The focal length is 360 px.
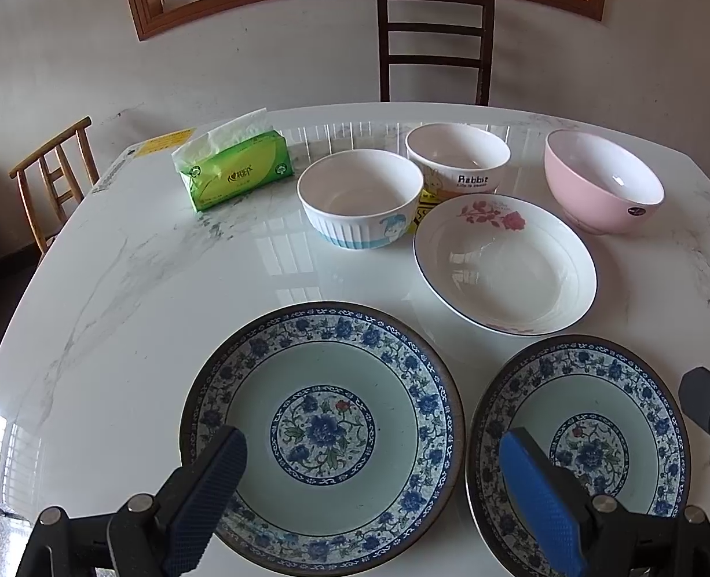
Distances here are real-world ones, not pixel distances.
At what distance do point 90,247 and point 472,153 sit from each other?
0.542 m

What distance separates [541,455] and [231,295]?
0.300m

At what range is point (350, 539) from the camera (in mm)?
179

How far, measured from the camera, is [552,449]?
0.671 ft

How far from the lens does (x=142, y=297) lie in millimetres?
339

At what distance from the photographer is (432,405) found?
228mm

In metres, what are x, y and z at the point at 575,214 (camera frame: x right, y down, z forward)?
(0.234, -0.086, 0.322)

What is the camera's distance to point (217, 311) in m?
0.314

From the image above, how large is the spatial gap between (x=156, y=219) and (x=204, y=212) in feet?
0.267

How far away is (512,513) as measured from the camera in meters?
0.178

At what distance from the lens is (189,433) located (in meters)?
0.222

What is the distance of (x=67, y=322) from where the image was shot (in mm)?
332

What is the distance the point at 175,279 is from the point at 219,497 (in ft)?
1.037

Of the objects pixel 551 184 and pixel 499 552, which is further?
pixel 551 184

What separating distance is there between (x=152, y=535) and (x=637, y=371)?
32.3 centimetres

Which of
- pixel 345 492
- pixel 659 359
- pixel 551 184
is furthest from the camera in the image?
pixel 551 184

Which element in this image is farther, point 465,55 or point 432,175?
point 465,55

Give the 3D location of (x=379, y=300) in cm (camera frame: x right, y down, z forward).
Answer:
(2.1, 1.0, 30.6)

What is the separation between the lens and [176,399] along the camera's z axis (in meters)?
0.261

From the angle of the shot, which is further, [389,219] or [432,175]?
[432,175]

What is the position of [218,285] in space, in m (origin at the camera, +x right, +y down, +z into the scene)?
(-0.136, -0.005, 0.335)

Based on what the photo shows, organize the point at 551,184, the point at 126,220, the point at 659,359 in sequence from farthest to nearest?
the point at 126,220, the point at 551,184, the point at 659,359

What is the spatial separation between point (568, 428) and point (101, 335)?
17.74 inches
